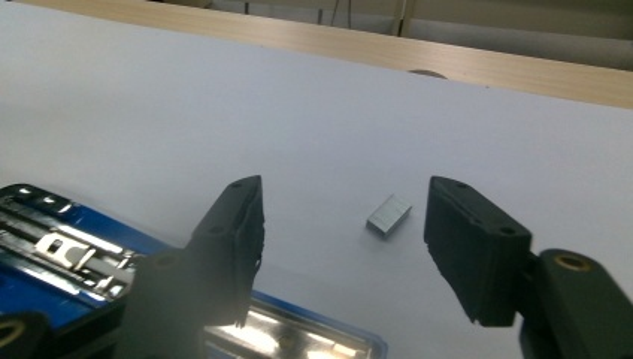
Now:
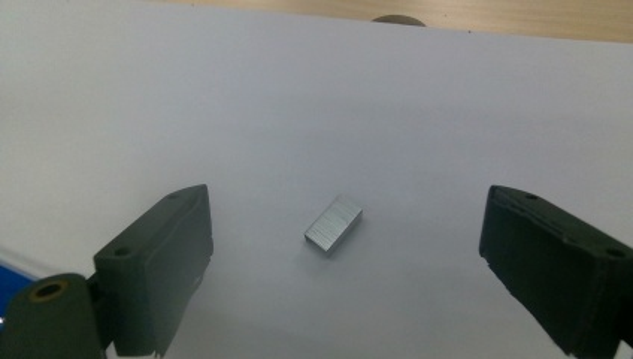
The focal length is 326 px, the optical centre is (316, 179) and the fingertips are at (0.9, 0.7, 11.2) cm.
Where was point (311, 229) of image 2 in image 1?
[372, 215]
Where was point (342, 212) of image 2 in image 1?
[396, 206]
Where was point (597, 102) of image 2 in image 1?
[589, 146]
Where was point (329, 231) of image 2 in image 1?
[386, 218]
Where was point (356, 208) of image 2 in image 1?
[407, 204]
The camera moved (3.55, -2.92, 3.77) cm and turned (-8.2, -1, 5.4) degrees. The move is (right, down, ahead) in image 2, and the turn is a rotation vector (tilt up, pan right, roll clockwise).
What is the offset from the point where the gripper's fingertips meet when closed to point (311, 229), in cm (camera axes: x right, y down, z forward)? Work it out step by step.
Same point in image 1: (372, 215)
Lens distortion: small
Without the rotation = (372, 215) rotated by (8.2, 1, -5.4) degrees = (379, 163)
Shift in x = 379 - 311 = 68 px
Pixels from centre = 379 - 316 = 63 px
Depth = (focal length * move right - pixels from centre * move ahead) / shift = (326 * 3.55 - 63 * 3.77) / 68 = (1157.3 - 237.51) / 68 = 919.79 / 68 = 13.5 cm
Right of the camera = (x - centre x) * depth / focal length = (311 - 316) * 13.5 / 326 = -0.2 cm
Down from the camera = (y - centre y) * depth / focal length = (229 - 179) * 13.5 / 326 = 2.1 cm
From the fingertips = (right, down, depth) - fingertips = (-0.2, 2.1, 13.5) - (0.9, 0.7, 11.2) = (-1.1, 1.4, 2.3) cm
Is that point where the fingertips would close? no
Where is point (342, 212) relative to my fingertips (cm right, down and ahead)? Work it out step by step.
Same point in image 1: (396, 206)
Lens distortion: small
Without the rotation = (396, 206) rotated by (8.2, 1, -5.4) degrees = (402, 151)
Shift in y = 151 - 212 = -61 px
Pixels from centre = 151 - 179 = -28 px
Depth = (focal length * move down - pixels from centre * move ahead) / shift = (326 * (-2.92) - (-28) * 3.77) / (-61) = (-951.92 - (-105.56)) / (-61) = -846.36 / (-61) = 13.9 cm
Right of the camera = (x - centre x) * depth / focal length = (342 - 316) * 13.9 / 326 = 1.1 cm
Down from the camera = (y - centre y) * depth / focal length = (212 - 179) * 13.9 / 326 = 1.4 cm
From the fingertips = (right, down, depth) - fingertips = (1.1, 1.4, 13.9) - (0.9, 0.7, 11.2) = (0.2, 0.7, 2.7) cm
Is that point where the fingertips would close? no
